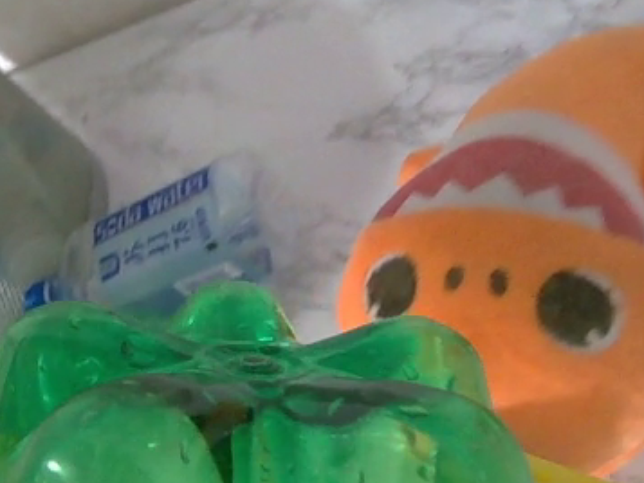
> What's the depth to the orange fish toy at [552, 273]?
About 0.215 m
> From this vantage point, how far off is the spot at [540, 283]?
About 0.214 m
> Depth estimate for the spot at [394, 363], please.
About 0.088 m
